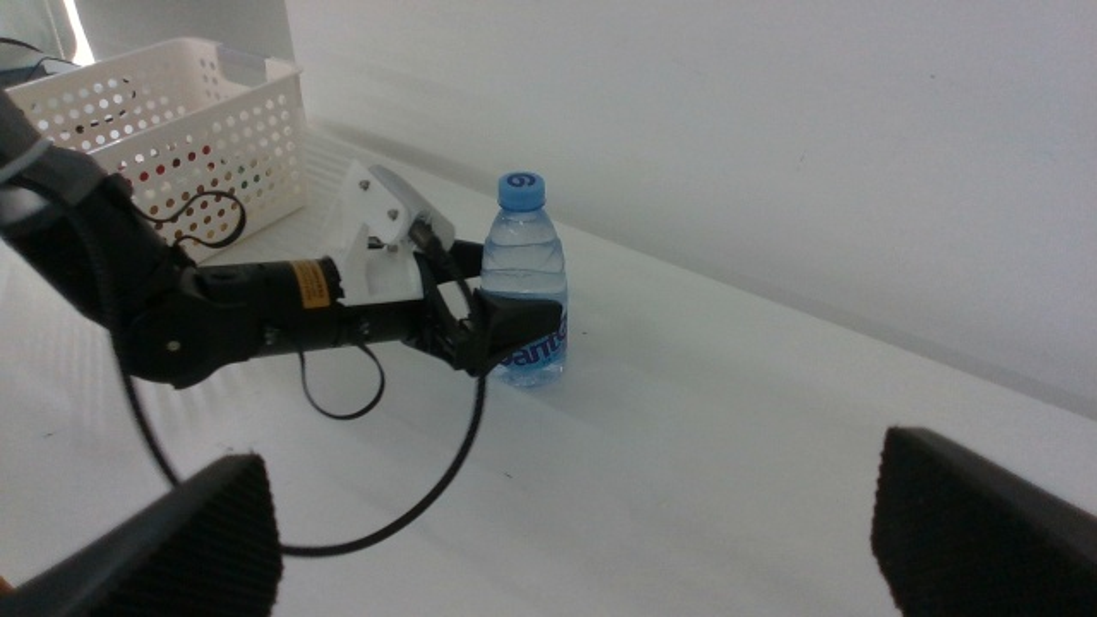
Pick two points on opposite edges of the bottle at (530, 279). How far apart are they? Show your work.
Real size ~ 5.9 cm
Edge pixels: (482, 279), (564, 279)
Apparent size = 564 - 482 = 82 px
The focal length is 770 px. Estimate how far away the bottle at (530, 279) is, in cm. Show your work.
Depth = focal length * real size / apparent size = 770 * 5.9 / 82 = 55.4 cm
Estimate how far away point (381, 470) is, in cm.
53.2
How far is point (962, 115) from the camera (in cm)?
57.4
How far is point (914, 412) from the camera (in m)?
0.597
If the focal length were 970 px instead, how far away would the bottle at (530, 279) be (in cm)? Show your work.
Depth = focal length * real size / apparent size = 970 * 5.9 / 82 = 69.8 cm
